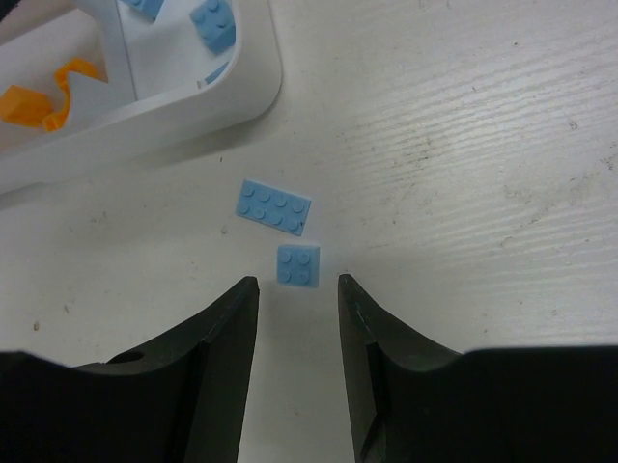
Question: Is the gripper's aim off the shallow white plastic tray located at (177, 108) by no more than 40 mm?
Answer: No.

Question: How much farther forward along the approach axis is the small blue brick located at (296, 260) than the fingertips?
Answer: Approximately 12 mm.

